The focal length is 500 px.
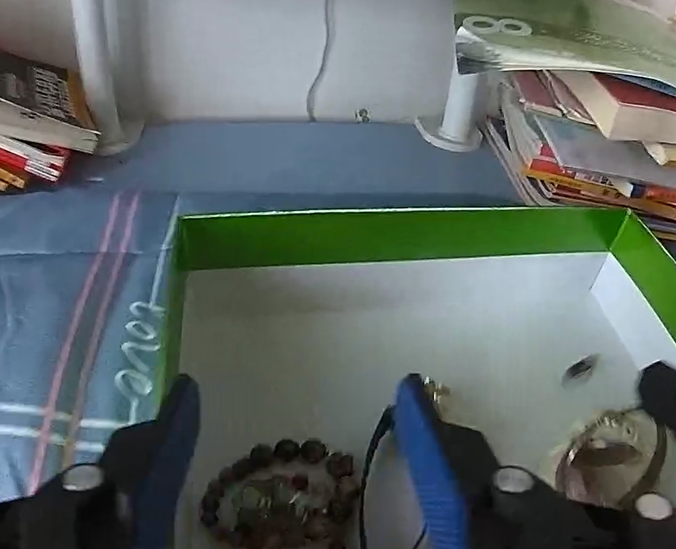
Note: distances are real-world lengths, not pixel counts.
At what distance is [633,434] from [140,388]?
0.808ft

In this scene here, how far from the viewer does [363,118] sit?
53.6 centimetres

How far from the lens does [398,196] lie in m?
0.405

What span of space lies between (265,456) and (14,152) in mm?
316

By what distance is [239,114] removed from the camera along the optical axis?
50.6 centimetres

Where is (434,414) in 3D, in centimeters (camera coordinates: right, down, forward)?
(2.1, 3.0, 10.2)

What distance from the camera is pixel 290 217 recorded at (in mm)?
239

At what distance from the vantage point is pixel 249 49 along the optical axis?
1.506 feet

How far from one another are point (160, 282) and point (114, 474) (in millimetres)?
236

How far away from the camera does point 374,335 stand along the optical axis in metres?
0.277

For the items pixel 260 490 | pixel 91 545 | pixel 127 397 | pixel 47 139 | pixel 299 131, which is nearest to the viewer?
pixel 91 545

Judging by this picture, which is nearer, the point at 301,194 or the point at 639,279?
the point at 639,279

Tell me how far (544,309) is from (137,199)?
0.986ft

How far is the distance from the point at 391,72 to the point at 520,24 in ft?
0.820

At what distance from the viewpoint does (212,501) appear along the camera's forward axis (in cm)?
19.0

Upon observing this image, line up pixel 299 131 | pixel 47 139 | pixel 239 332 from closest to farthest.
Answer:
1. pixel 239 332
2. pixel 47 139
3. pixel 299 131

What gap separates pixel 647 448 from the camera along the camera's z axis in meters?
0.194

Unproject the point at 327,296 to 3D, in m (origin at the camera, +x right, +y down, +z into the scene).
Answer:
(-0.005, 0.012, 0.273)

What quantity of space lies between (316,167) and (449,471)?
371mm

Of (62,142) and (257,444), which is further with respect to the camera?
(62,142)

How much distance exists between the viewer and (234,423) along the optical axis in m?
0.227

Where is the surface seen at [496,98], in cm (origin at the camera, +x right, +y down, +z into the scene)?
(16.8, -18.1, 47.7)

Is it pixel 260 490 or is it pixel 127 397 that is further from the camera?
pixel 127 397
